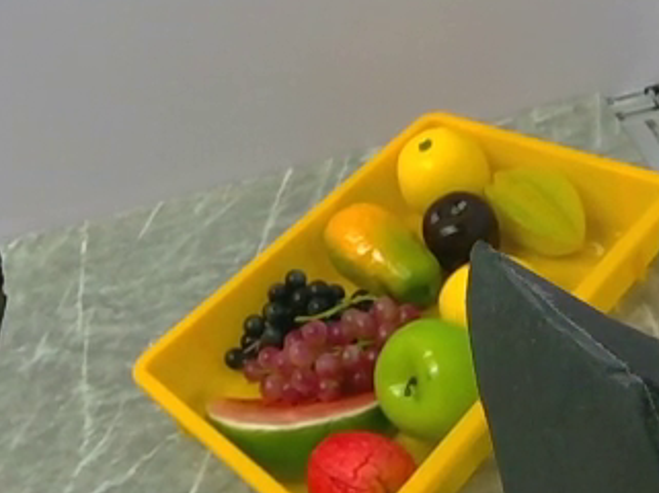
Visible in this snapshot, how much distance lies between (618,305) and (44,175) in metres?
0.59

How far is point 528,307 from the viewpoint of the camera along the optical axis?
4.64 inches

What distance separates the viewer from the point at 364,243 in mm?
661

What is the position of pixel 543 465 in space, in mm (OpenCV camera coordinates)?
(28, 29, 114)

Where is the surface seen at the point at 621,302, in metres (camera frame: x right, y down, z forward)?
(0.216, 0.041, 0.629)

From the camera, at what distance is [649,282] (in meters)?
0.64

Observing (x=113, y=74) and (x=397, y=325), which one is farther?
(x=113, y=74)

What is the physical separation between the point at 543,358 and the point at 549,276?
0.57 meters

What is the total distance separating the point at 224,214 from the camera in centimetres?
83.8

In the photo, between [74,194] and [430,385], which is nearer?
[430,385]

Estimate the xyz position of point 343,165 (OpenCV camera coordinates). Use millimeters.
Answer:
(14, -86, 847)

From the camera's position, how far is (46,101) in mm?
806

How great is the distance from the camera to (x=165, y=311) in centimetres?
75.2

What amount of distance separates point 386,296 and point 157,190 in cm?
37.3

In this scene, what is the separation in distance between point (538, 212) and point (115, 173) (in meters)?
0.46

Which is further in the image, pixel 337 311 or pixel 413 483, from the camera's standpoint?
pixel 337 311

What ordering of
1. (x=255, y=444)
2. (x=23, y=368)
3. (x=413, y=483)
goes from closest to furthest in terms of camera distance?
(x=413, y=483) → (x=255, y=444) → (x=23, y=368)

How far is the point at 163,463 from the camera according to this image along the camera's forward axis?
628 mm

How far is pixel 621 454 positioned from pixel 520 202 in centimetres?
58.7

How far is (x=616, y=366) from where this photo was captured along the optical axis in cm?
9.4

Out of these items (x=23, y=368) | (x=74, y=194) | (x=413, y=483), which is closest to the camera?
(x=413, y=483)

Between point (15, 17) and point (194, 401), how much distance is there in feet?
1.33

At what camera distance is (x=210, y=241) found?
0.81 m
